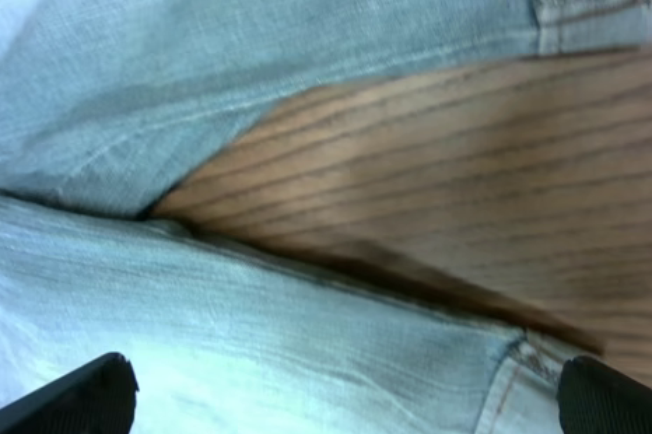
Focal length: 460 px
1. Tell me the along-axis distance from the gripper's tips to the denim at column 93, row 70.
15.0 cm.
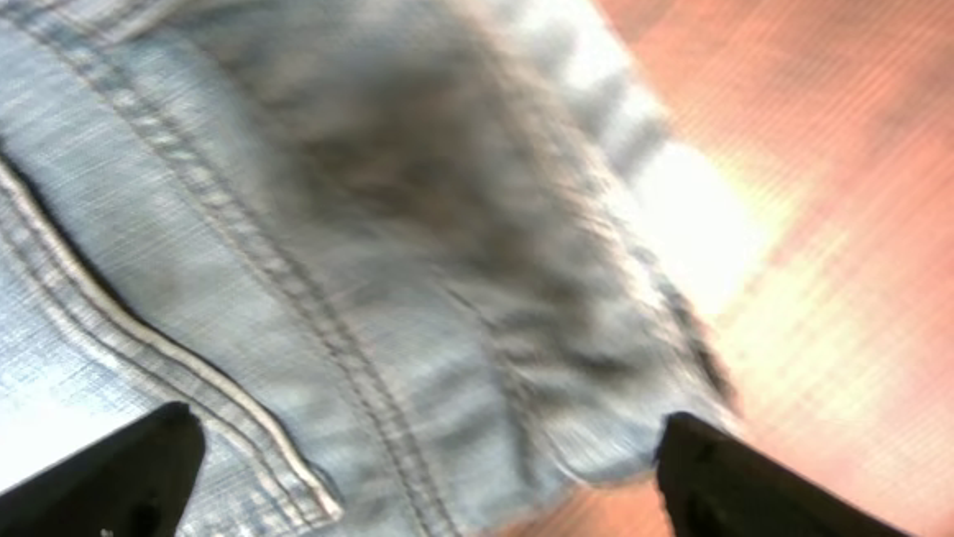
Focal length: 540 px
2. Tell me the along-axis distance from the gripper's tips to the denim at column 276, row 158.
7.8 cm.
